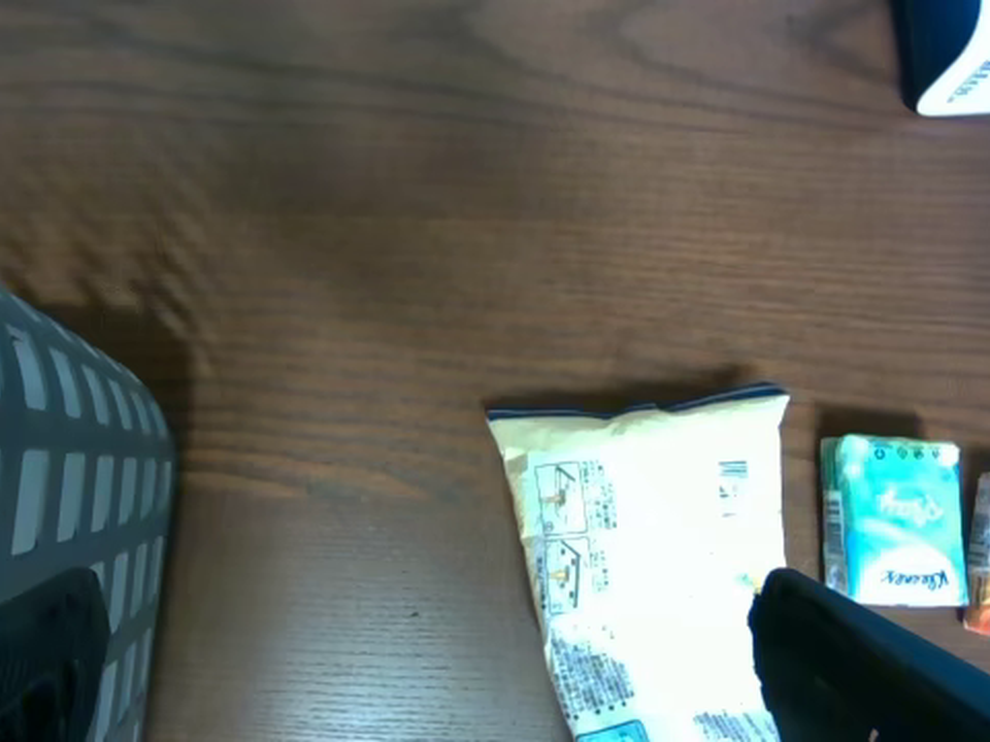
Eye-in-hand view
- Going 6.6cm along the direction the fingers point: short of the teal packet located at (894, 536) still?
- Yes
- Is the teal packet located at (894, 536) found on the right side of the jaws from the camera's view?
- Yes
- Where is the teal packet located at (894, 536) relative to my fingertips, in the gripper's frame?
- Right: 20.7cm, down: 12.1cm, forward: 16.0cm
